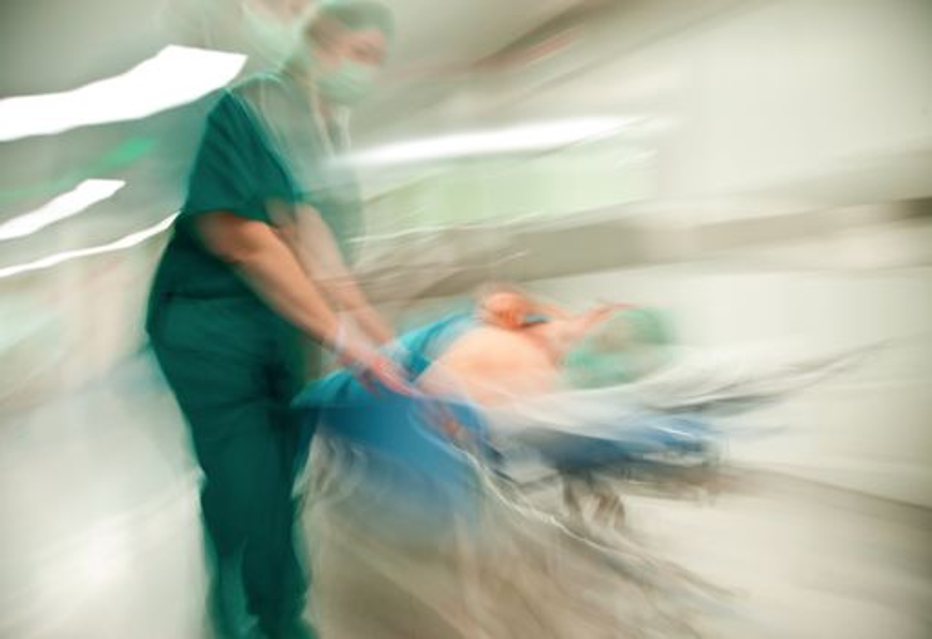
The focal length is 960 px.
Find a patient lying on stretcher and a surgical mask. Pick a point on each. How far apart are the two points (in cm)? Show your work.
Patient lying on stretcher: pixel (532, 349), depth ≈ 235.9 cm
Surgical mask: pixel (346, 83), depth ≈ 244.5 cm
Gap across the image ≈ 82.0 cm
Depth gap = 244.5 - 235.9 = 8.6 cm
Straight-line distance = √(gap across the image² + depth gap²) = √(82.0² + 8.6²) = 82.4 cm
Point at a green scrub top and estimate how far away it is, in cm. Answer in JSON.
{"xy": [249, 190], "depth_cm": 237.9}
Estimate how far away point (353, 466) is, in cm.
240.7
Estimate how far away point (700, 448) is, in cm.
227.4
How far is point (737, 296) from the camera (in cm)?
235.8
